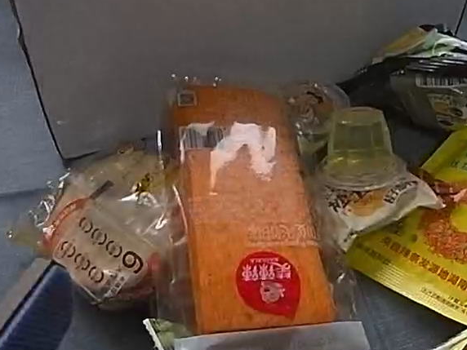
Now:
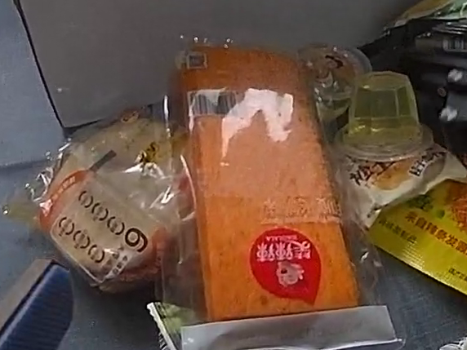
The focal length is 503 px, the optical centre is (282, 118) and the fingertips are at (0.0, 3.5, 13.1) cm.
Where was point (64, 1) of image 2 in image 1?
[66, 42]
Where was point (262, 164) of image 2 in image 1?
[247, 193]
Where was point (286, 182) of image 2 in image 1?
[269, 209]
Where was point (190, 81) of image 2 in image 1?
[181, 117]
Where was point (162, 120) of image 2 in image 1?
[155, 152]
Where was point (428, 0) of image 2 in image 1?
[403, 38]
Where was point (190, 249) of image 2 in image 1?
[182, 271]
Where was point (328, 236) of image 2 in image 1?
[307, 258]
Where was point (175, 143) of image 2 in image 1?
[168, 175]
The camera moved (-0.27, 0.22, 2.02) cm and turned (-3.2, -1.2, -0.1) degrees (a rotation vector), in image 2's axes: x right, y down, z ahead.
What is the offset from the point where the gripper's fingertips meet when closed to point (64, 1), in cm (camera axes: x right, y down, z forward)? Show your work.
In image 1: (66, 42)
Lens distortion: too large to triangulate
Estimated depth ≈ 19.9 cm
Right of the camera ≈ -9.5 cm
Down from the camera ≈ -5.1 cm
Offset = (right, down, depth) - fingertips = (-9.5, -5.1, 19.9) - (0.0, 3.5, 13.1) = (-9.5, -8.6, 6.8) cm
Between the fingers? no
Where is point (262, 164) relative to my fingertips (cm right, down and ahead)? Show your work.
In image 1: (247, 193)
Lens distortion: small
Without the rotation = (247, 193) rotated by (3.2, 1.2, 0.1) degrees = (258, 164)
Parallax in x = 258 - 262 = -4 px, too small to triangulate
Estimated depth ≈ 19.7 cm
Right of the camera = (x - centre x) · depth / focal length = (262 - 282) · 19.7 / 503 = -0.8 cm
Down from the camera = (y - centre y) · depth / focal length = (164 - 118) · 19.7 / 503 = 1.8 cm
Offset = (right, down, depth) - fingertips = (-0.8, 1.8, 19.7) - (0.0, 3.5, 13.1) = (-0.8, -1.7, 6.6) cm
Between the fingers? no
